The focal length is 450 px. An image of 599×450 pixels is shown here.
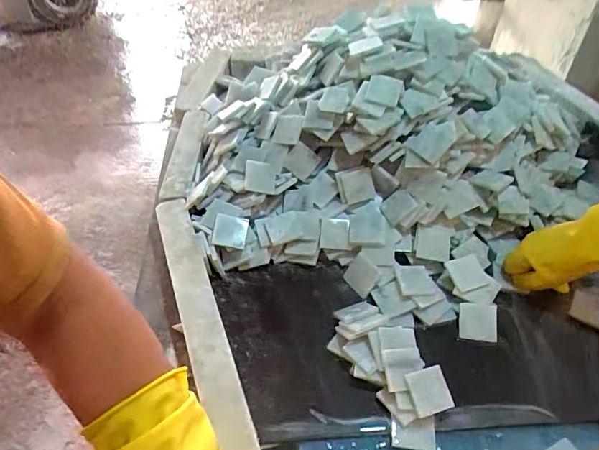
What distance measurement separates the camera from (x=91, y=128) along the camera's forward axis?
1.79 meters

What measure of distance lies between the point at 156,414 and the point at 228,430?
0.15m

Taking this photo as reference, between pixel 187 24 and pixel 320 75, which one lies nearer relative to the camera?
pixel 320 75

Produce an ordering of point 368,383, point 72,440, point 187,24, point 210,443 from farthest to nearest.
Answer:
1. point 187,24
2. point 72,440
3. point 368,383
4. point 210,443

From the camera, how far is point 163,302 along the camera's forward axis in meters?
0.66

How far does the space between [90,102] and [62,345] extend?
1.68 meters

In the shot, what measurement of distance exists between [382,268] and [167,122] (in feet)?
4.42

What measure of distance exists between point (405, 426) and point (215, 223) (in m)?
0.38

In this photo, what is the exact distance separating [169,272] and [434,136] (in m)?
0.42

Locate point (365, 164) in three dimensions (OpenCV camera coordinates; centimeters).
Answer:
(10.2, -9.4, 69.8)

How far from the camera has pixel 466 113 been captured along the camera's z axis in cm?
65.4

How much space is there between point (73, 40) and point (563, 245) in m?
1.94

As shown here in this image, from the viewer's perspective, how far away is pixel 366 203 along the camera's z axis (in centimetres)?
70.8

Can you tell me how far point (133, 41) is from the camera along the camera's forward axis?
183.9 centimetres

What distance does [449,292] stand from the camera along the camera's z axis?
0.65 meters

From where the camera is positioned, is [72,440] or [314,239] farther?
[72,440]

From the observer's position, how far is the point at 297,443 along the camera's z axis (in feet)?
1.74

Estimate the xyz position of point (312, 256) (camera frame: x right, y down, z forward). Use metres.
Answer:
(0.020, 0.047, 0.683)

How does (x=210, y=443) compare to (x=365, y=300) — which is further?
(x=365, y=300)

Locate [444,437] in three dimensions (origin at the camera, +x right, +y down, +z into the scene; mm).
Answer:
(171, 249, 527)

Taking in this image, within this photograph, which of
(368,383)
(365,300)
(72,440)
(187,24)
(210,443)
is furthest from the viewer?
(187,24)

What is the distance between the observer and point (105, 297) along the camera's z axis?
0.37 m

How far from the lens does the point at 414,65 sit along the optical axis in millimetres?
608
